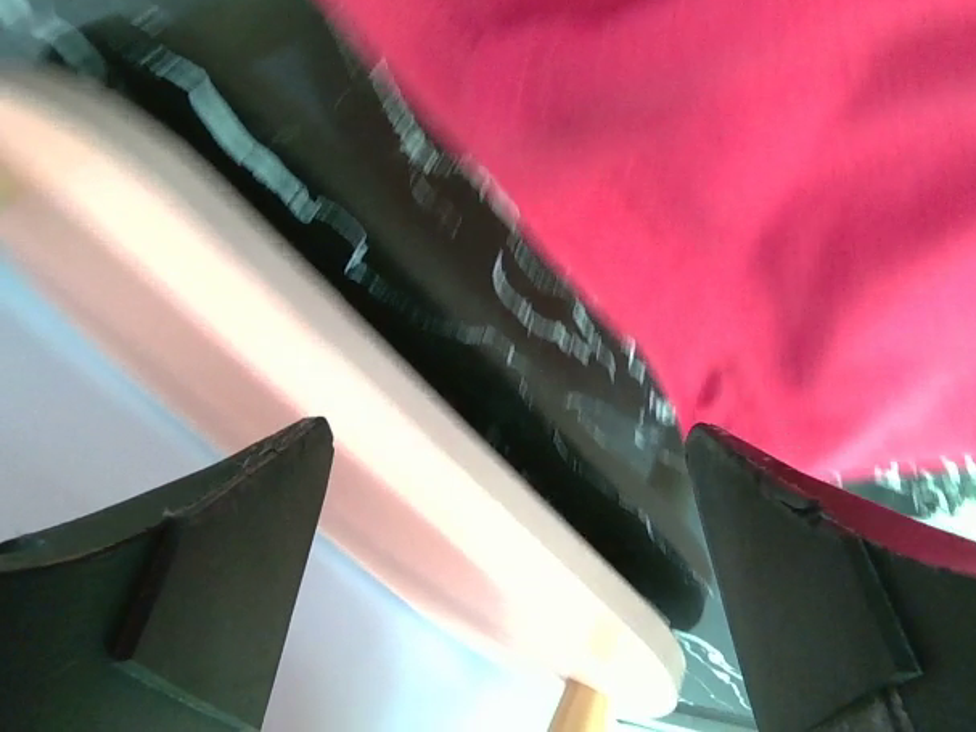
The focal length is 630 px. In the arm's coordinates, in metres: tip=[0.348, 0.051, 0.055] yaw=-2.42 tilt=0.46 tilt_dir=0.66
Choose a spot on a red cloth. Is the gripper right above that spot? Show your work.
Red cloth: pixel (766, 156)
Spot straight below the gripper: (582, 314)
Error right in the image ≈ 0.033 m
Error up in the image ≈ 0.060 m
Image right, in the arm's axes = (cos(yaw), sin(yaw)) = (cos(-2.42), sin(-2.42)) = (-0.751, -0.661)
Image up, in the arm's axes = (-sin(yaw), cos(yaw)) = (0.661, -0.751)
Move = error right · image right + error up · image up = 0.033 · (-0.751, -0.661) + 0.060 · (0.661, -0.751) = (0.015, -0.067) m
Goal = tip + move = (0.348, 0.051) + (0.015, -0.067) = (0.363, -0.016) m
Length of the move = √(0.015² + (-0.067)²) = 0.069 m
Lined up (within 0.02 m)? 0.069 ≥ 0.02, so no
